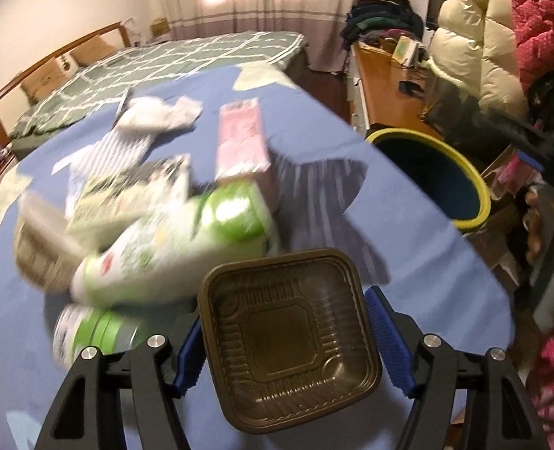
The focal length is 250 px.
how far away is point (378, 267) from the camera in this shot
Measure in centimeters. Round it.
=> Point (378, 267) has a depth from the camera of 18 cm.
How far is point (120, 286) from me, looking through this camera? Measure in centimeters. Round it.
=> From the viewpoint of this photo, point (120, 286) is 13 cm away.
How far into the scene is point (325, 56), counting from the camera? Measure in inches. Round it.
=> Point (325, 56) sits 92 in from the camera.
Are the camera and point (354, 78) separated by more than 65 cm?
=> Yes
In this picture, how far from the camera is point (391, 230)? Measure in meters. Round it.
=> Point (391, 230) has a depth from the camera of 0.20 m.
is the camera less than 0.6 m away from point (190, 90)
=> Yes
